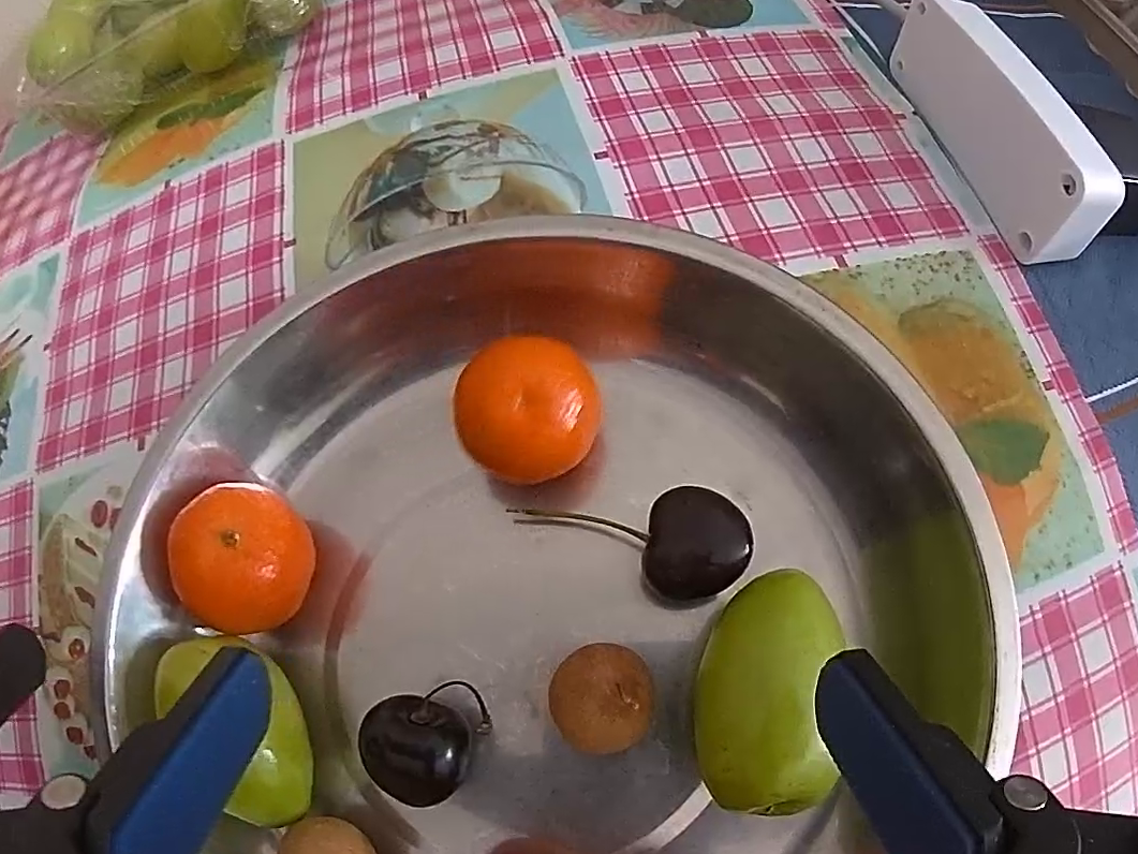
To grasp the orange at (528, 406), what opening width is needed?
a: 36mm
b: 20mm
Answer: a
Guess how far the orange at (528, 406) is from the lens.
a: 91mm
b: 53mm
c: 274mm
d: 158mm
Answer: d
